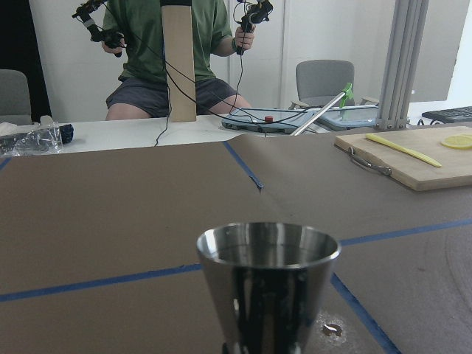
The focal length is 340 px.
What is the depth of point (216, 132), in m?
1.157
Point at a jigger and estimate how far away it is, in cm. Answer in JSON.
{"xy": [268, 271], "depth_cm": 15.3}
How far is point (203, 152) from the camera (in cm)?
65.0
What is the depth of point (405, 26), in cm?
67.7
